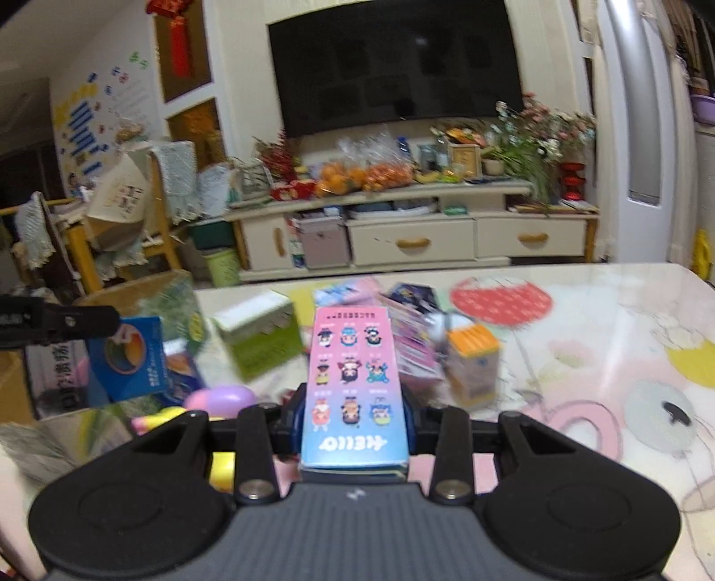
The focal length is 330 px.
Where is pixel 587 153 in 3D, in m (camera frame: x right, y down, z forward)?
(1.154, -0.804, 1.223)

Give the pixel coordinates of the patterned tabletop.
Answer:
[603,322]

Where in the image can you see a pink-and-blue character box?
[353, 385]

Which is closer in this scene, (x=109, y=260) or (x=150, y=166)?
(x=150, y=166)

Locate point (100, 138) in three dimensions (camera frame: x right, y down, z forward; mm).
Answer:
(-1913, -1309, 1660)

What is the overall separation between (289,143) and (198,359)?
149.8 cm

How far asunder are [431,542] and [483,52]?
175.6 centimetres

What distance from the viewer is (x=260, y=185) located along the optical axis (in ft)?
4.96

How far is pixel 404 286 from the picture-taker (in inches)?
14.34

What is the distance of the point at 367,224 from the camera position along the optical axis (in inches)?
54.58

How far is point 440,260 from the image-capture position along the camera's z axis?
1413mm

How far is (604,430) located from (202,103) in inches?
83.70

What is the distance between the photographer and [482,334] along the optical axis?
25.2 centimetres

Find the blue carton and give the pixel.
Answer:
[128,358]

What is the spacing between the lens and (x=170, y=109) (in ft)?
4.95

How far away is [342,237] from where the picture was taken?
142.4cm

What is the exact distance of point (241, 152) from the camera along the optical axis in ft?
5.27

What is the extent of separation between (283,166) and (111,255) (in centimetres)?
109.2

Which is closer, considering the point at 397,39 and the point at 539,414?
the point at 539,414
